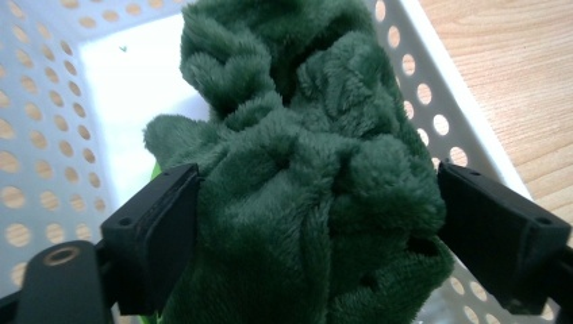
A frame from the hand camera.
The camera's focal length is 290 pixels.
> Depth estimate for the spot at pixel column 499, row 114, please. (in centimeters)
The depth is 18.1 centimetres.
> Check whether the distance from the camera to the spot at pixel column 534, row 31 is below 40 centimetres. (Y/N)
Y
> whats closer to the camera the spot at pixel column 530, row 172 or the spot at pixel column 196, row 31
That's the spot at pixel column 196, row 31.
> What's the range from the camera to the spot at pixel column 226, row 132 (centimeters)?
It's roughly 9.1 centimetres from the lens.
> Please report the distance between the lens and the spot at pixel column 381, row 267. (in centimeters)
About 9.0 centimetres from the camera.
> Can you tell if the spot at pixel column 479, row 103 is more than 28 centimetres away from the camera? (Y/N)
N
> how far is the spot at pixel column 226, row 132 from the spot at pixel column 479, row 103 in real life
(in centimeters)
I'd say 16.9 centimetres.
